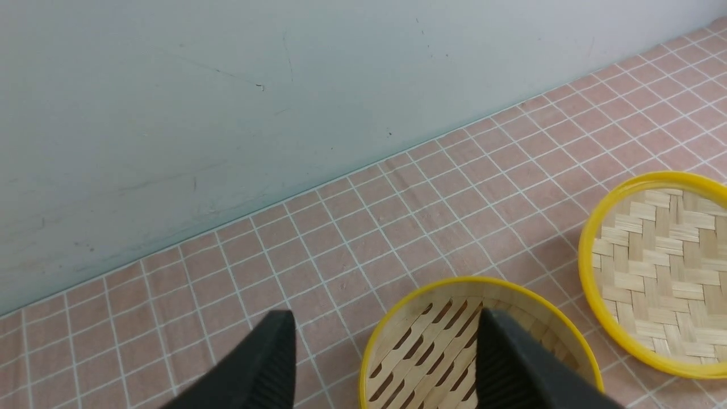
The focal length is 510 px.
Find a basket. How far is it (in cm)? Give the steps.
Position in the image: (652, 247)
Opposite edges: (652, 173), (652, 366)
Size in pixels = 366 - 173 = 193 px
Physical size ≈ 21.1 cm
Depth = focal length · physical size / size in pixels = 510 · 21.1 / 193 = 55.8 cm
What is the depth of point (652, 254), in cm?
57.3
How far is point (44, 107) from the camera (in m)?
0.47
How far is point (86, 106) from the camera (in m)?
0.49
